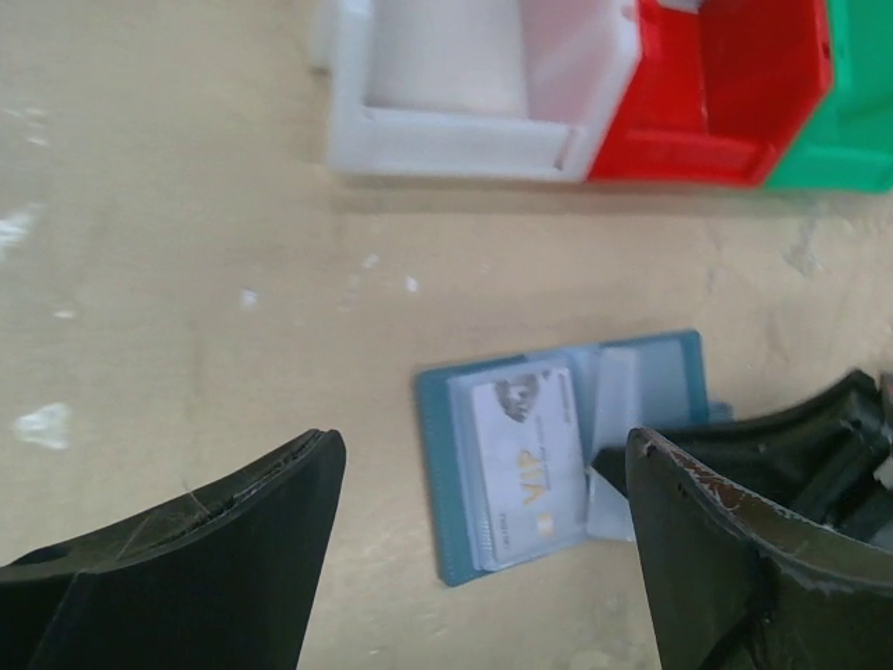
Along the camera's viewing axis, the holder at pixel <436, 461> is 279 mm out.
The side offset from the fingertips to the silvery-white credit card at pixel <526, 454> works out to 15 mm right.
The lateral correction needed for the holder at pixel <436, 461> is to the left.
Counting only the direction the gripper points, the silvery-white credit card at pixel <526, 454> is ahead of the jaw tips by 76 mm.
